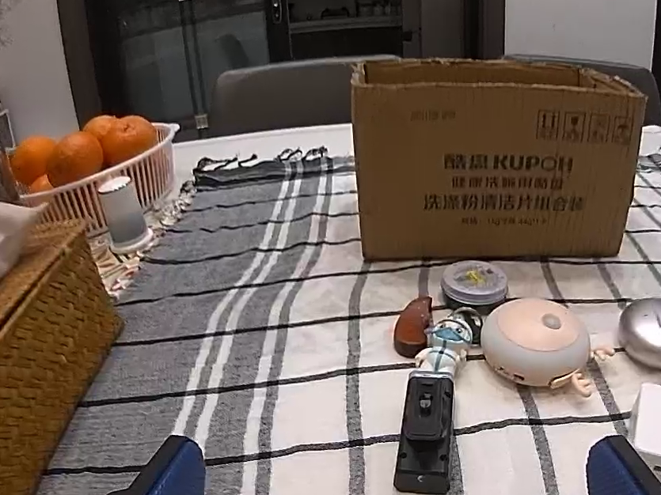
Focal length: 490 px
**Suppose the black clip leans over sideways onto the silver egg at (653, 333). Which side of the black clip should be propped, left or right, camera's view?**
right

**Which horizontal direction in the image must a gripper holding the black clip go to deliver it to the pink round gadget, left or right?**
right

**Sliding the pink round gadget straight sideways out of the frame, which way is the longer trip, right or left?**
left

